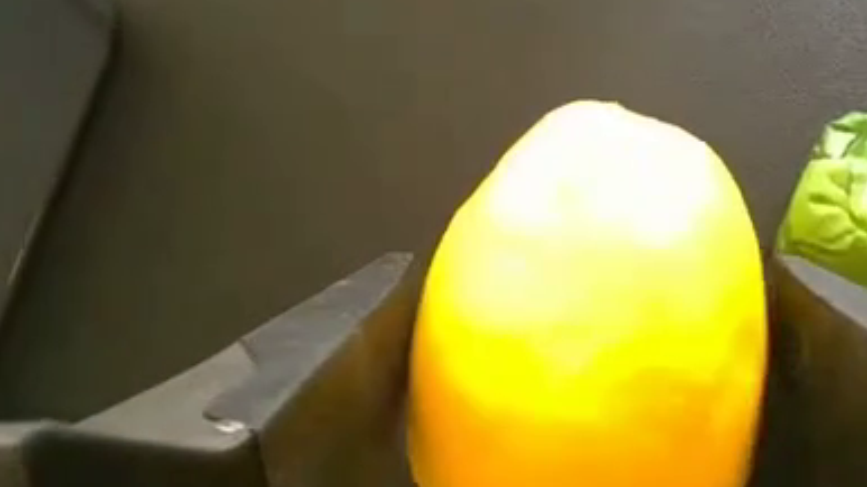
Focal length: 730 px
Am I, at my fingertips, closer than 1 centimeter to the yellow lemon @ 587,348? No.
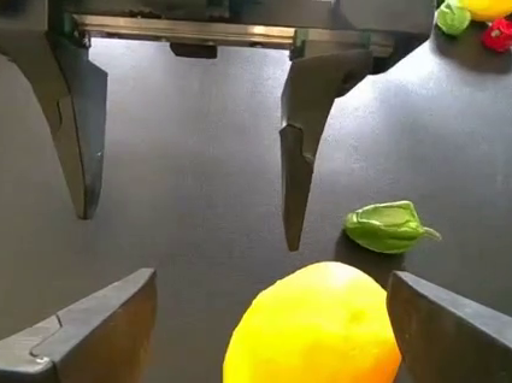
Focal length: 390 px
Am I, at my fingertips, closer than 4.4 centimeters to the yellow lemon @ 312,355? Yes.
